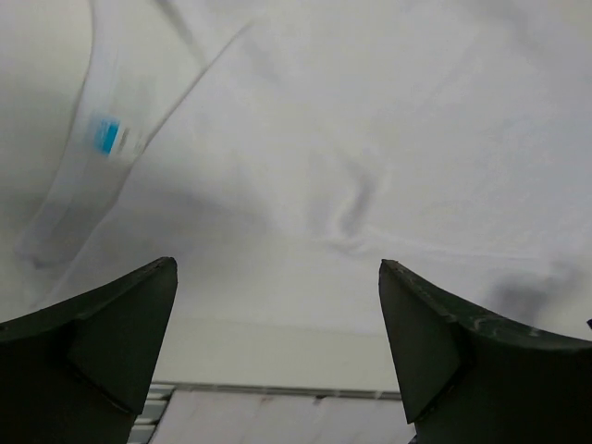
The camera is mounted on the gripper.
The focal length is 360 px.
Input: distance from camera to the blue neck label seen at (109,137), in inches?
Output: That's 8.2in.
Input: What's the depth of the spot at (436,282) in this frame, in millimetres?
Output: That's 384mm.
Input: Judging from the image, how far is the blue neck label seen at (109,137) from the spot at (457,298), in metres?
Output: 0.200m or so.
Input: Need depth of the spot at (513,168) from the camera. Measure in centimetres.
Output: Depth: 35.3cm.
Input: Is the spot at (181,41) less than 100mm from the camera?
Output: no
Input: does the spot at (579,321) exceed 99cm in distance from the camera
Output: no
